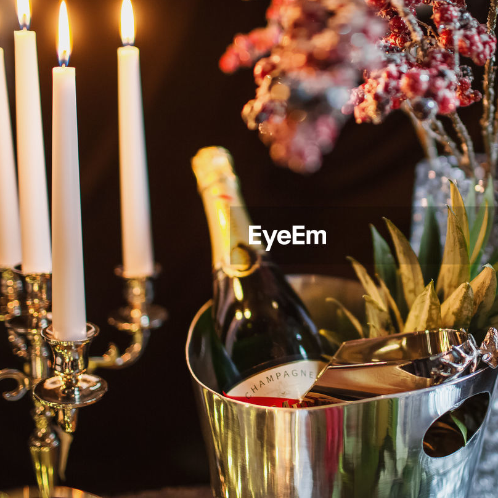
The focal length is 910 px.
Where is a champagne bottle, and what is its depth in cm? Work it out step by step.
Location: (251, 301)
Endpoints: (206, 149), (282, 402)
Size in the image = √((282 - 206)² + (402 - 149)²) = 264 px
True size ≈ 21.3 cm
Depth = focal length × true size / size in the image = 910 × 21.3 / 264 = 73.4 cm
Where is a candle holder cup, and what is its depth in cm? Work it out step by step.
Location: (69, 379)
Endpoints: (66, 431), (86, 323)
Size in the image = √((86 - 66)² + (431 - 323)²) = 110 px
True size ≈ 6.7 cm
Depth = focal length × true size / size in the image = 910 × 6.7 / 110 = 55.4 cm
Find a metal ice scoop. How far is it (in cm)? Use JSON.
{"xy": [460, 354], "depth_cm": 54.1}
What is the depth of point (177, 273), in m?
0.887
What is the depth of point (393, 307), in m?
0.637
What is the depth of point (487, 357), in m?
0.548
